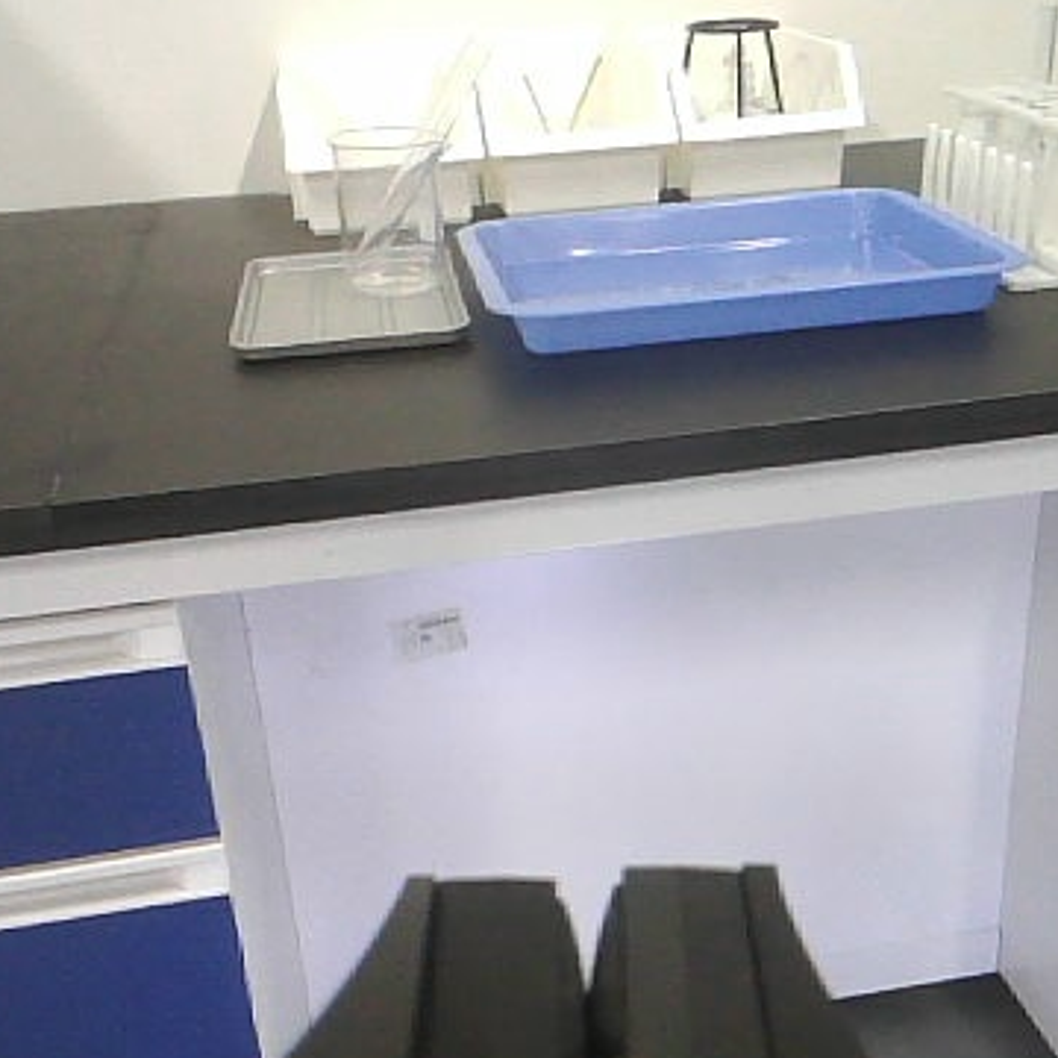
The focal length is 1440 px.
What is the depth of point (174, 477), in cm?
70.1
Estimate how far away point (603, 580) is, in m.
1.156
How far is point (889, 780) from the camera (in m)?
1.297
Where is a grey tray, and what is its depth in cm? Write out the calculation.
Pixel: (298, 310)
Edges: (236, 309), (459, 293)
Size in the image = sqrt((459 - 236)^2 + (309 - 293)^2) = 224 px
True size ≈ 14.4 cm
Depth = focal length * true size / size in the image = 1440 * 14.4 / 224 = 92.6 cm
